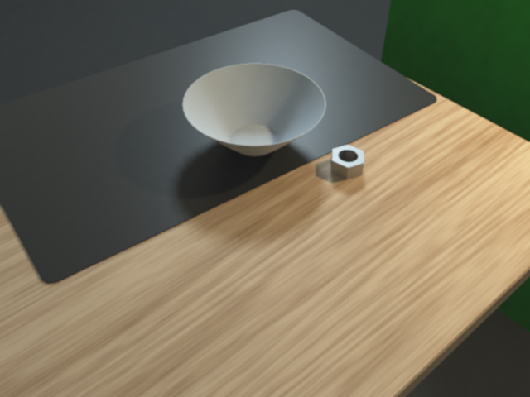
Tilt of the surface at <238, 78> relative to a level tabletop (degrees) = 49
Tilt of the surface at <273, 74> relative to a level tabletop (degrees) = 50
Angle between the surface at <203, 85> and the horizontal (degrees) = 50
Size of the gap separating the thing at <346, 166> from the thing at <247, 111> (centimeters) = 4.1
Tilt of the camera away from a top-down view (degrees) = 46
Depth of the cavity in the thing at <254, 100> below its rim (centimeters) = 6.1
